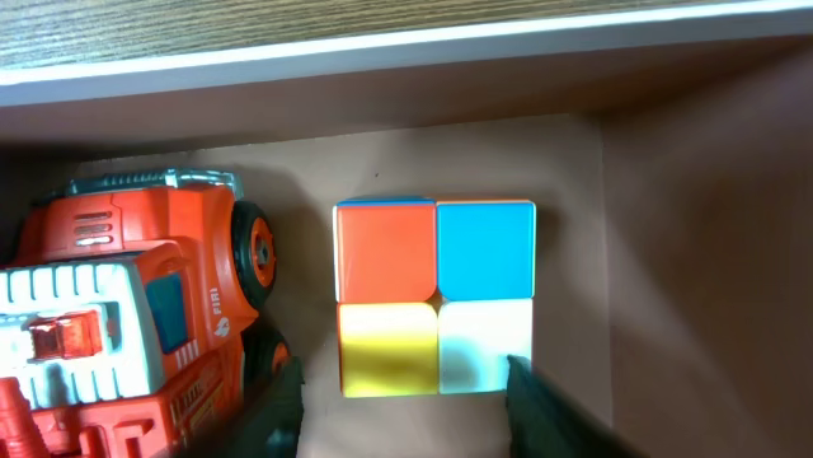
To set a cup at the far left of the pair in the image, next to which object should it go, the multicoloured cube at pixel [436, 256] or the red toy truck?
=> The red toy truck.
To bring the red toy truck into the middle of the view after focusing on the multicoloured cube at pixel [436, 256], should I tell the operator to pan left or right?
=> Left.
